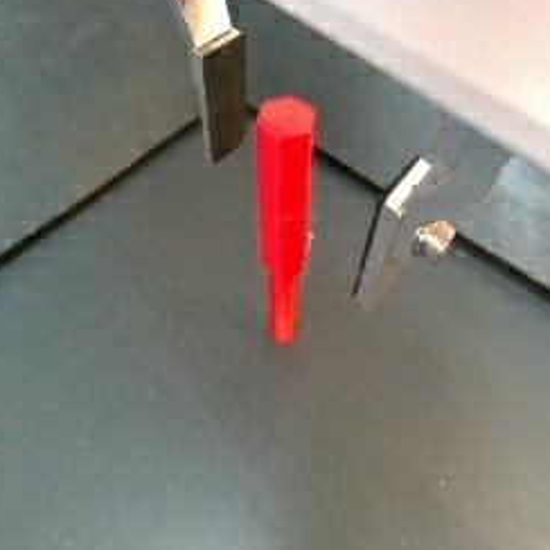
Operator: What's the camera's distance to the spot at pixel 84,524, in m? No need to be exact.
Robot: The spot at pixel 84,524 has a depth from the camera of 0.15m.
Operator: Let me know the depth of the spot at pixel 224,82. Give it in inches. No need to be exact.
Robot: The estimated depth of the spot at pixel 224,82 from the camera is 5in.
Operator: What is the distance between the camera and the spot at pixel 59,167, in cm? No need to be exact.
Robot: Looking through the camera, the spot at pixel 59,167 is about 24cm away.
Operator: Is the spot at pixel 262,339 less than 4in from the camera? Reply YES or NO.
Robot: NO
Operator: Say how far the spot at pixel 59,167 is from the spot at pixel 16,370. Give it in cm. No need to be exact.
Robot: The straight-line distance between the spot at pixel 59,167 and the spot at pixel 16,370 is 11cm.
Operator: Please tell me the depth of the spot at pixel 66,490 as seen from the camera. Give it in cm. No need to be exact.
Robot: Along the camera's viewing axis, the spot at pixel 66,490 is 16cm out.
